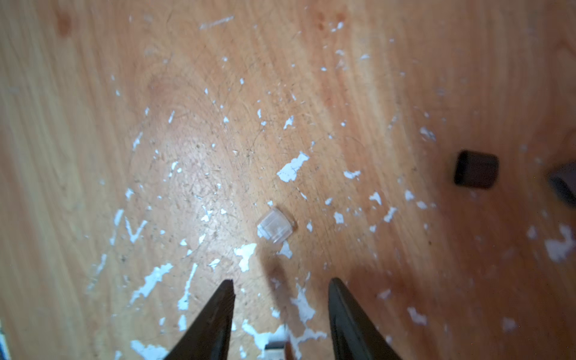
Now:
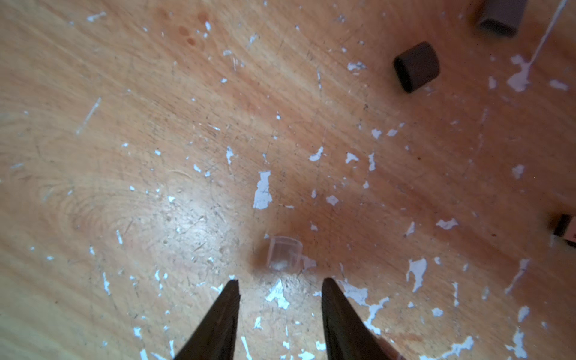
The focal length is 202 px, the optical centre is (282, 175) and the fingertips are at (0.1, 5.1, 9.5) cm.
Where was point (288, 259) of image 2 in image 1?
[272, 234]
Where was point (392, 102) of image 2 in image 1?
[437, 182]
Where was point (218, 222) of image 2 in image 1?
[245, 163]
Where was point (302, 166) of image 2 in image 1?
[335, 173]
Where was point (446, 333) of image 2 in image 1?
out of view
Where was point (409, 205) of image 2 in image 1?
[396, 274]
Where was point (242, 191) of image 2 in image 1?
[278, 156]
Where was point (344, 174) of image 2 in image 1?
[361, 205]
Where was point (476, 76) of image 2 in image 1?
[521, 216]
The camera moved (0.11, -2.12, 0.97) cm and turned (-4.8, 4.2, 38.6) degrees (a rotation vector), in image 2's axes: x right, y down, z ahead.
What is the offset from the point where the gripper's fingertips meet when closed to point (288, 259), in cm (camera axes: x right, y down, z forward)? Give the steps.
In image 1: (272, 234)
Lens distortion: small
Without the rotation = (272, 234) rotated by (4.8, -4.2, -38.6) degrees = (291, 215)
Parallax in y = 215 - 259 = -44 px
Pixels from centre = 215 - 175 = 40 px
Depth = (focal length · move down - pixels from centre · move ahead) / parallax = (202 · (-2.12) - 40 · 0.97) / (-44) = (-428.24 - 38.8) / (-44) = -467.04 / (-44) = 10.6 cm
Right of the camera ≈ 0.3 cm
Down from the camera ≈ 4.1 cm
From the fingertips = (right, down, depth) - fingertips = (0.3, 4.1, 10.6) - (0.1, 5.1, 9.5) = (0.2, -1.0, 1.1) cm
Would the fingertips close on that exact spot? maybe
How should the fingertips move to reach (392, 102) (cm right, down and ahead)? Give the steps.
In image 1: (437, 182)
Lens distortion: small, but non-square pixels can throw off triangulation
Depth by eye ≈ 10.3 cm
Right of the camera ≈ 5.6 cm
Down from the camera ≈ -3.5 cm
From the fingertips = (right, down, depth) - fingertips = (5.6, -3.5, 10.3) - (0.1, 5.1, 9.5) = (5.5, -8.6, 0.8) cm
Would the fingertips close on that exact spot? no
